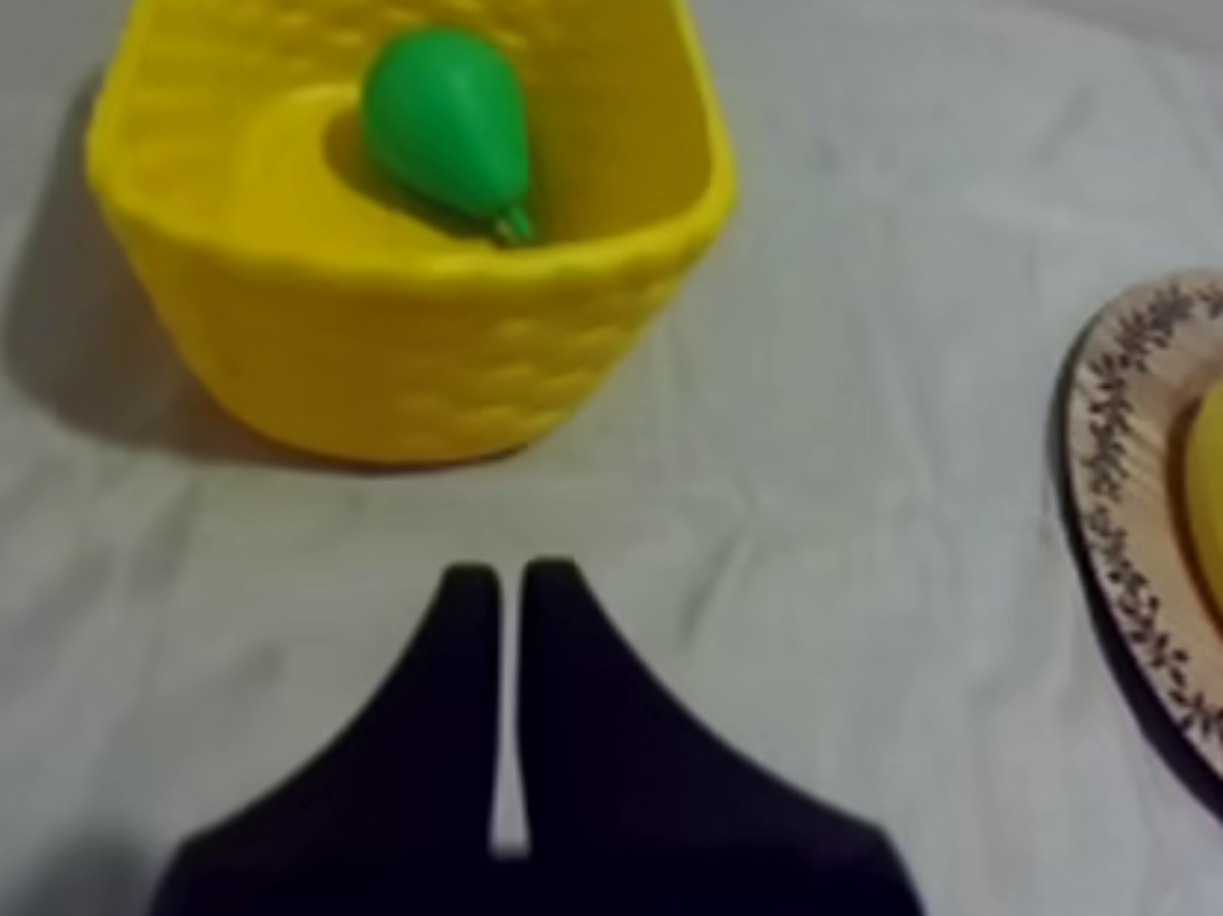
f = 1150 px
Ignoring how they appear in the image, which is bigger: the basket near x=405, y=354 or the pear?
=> the basket
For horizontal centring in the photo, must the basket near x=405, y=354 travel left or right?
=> right
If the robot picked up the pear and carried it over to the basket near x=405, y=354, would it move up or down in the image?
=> down
